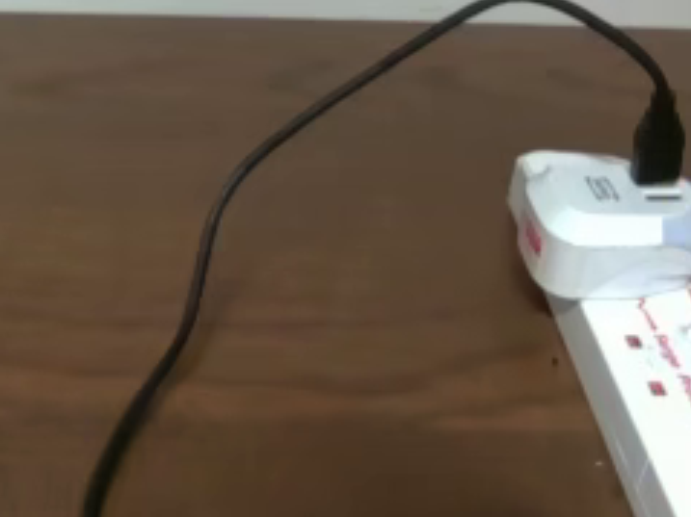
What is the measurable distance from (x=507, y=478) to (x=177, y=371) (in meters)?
0.12

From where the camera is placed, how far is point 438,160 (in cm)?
47.0

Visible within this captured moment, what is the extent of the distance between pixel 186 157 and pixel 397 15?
21.3 cm

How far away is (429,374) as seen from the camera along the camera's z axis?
351 mm

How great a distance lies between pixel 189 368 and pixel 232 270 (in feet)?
0.20

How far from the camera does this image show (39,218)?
410 mm

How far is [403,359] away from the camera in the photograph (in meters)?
0.36

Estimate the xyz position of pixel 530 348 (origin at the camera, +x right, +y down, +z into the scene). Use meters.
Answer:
(0.068, 0.033, 0.365)

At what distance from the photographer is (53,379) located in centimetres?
33.4

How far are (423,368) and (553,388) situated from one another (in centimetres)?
4.6

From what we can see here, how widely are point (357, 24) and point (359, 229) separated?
228 mm

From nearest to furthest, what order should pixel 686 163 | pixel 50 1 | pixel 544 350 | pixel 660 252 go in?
pixel 660 252
pixel 544 350
pixel 686 163
pixel 50 1

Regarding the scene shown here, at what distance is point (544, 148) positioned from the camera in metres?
0.49

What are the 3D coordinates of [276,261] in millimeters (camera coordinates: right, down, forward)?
(-30, 1, 397)

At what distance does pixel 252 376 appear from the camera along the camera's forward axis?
343mm

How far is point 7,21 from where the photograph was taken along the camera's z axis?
57.9cm

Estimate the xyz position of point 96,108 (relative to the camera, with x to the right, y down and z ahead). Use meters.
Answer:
(-0.135, -0.081, 0.494)

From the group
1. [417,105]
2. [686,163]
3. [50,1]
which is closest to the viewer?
[686,163]

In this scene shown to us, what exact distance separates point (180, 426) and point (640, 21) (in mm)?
432

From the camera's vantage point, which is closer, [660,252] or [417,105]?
[660,252]

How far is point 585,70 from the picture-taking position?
56.2 centimetres

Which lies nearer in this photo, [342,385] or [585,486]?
[585,486]

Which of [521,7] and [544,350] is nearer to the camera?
[544,350]
